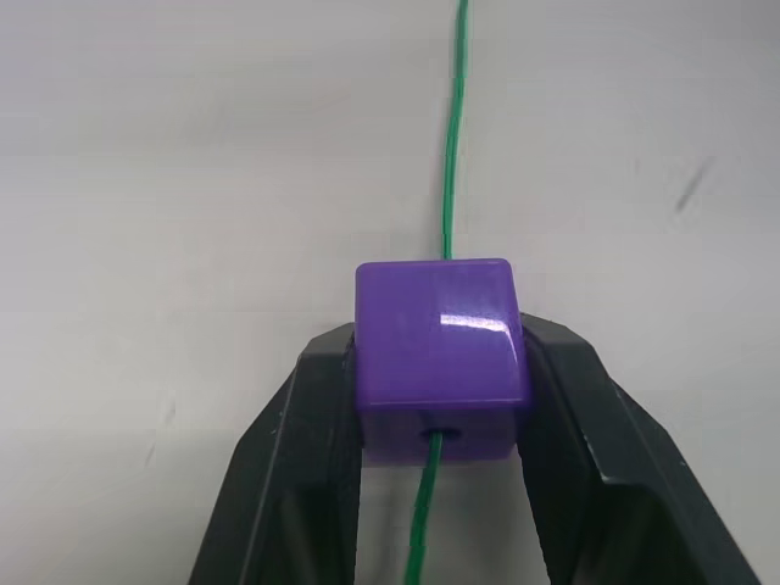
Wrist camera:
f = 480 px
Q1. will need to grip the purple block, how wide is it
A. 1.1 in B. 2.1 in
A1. A

